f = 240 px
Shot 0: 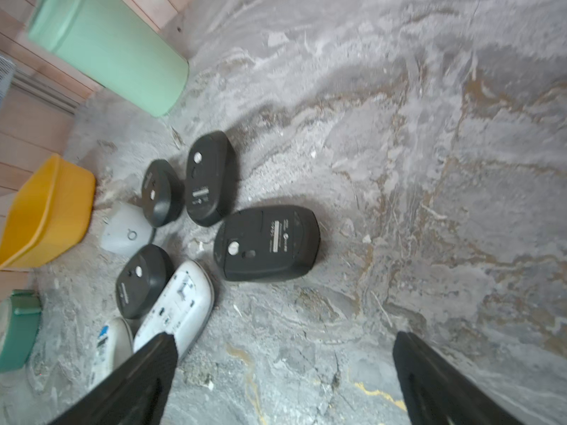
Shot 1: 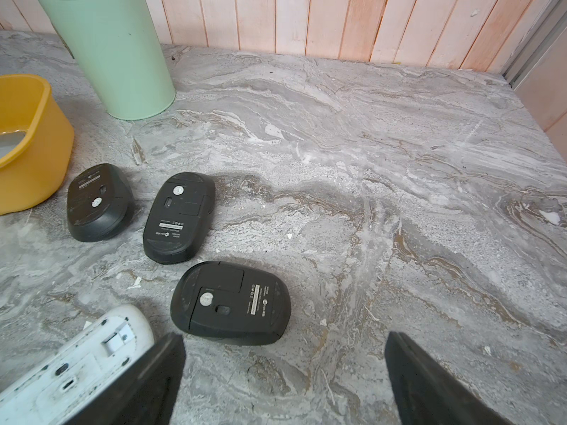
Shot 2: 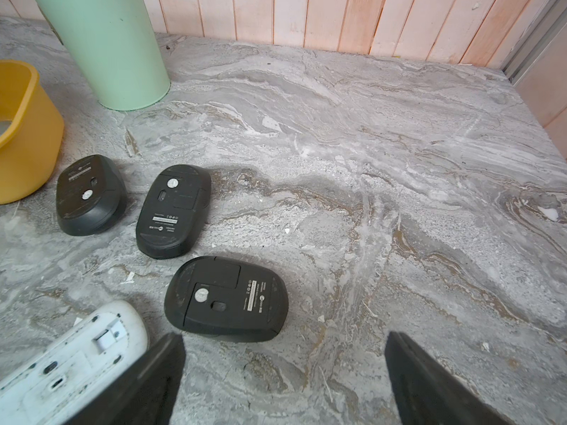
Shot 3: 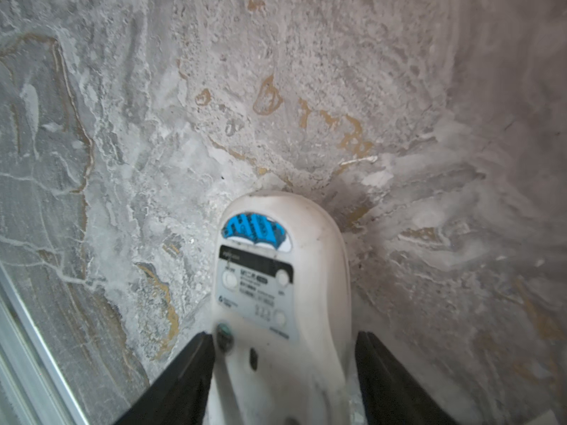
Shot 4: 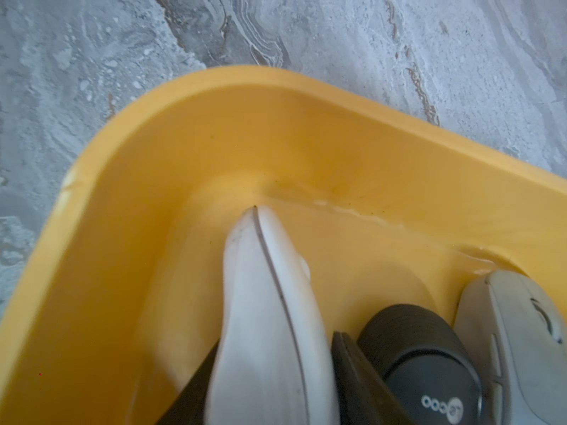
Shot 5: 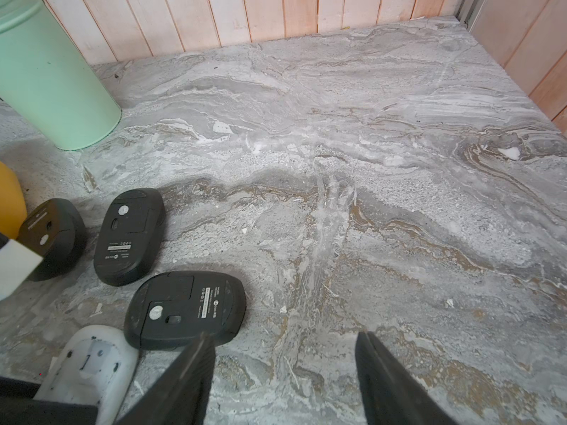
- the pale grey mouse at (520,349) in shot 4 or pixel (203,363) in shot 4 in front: pixel (203,363) in shot 4
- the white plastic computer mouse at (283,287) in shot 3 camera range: 2.9 inches
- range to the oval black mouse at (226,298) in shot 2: 7.5 inches
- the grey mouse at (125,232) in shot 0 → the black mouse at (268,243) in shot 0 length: 8.7 inches
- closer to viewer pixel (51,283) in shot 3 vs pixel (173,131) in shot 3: pixel (173,131) in shot 3
